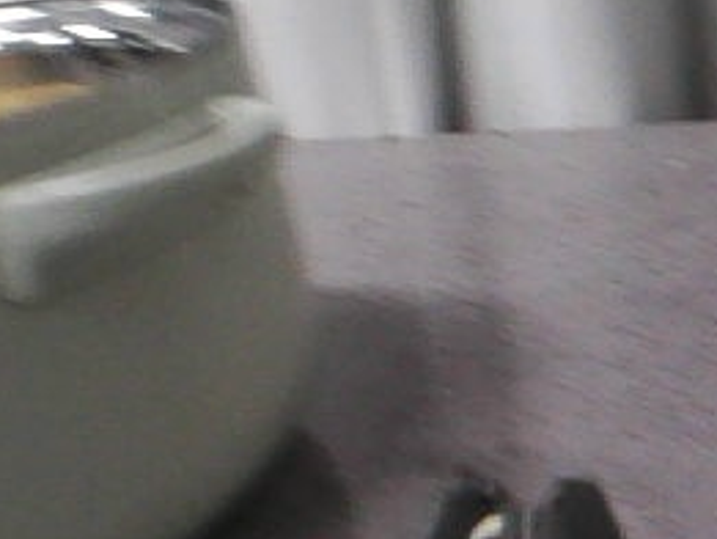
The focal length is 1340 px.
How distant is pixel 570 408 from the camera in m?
0.409

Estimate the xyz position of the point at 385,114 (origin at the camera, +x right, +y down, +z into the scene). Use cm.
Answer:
(1.5, -8.5, 73.8)

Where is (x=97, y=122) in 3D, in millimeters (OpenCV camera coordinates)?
(-57, -32, 304)

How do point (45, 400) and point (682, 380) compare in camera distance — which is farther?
point (682, 380)

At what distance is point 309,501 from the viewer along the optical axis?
38.5cm

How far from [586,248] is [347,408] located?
0.141 metres

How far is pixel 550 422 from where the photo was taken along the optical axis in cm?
40.2

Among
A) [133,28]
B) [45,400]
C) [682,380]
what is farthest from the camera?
[133,28]

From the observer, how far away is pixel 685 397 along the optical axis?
1.314ft

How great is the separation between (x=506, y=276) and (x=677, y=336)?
0.313 feet

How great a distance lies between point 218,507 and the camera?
34.8 centimetres

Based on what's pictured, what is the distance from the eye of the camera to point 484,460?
38.8 centimetres

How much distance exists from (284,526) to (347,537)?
0.066 feet

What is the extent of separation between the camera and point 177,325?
0.325 meters

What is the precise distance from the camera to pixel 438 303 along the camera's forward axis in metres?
0.506

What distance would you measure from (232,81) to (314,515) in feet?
0.400

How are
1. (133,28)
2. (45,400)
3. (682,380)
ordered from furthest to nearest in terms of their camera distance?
(133,28)
(682,380)
(45,400)

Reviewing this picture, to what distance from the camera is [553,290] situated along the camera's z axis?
0.496m

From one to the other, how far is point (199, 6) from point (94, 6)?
2.24 inches

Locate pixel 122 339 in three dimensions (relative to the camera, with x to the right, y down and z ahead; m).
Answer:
(-0.053, 0.016, 0.314)

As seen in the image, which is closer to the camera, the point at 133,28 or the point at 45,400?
the point at 45,400

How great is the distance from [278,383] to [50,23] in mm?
179
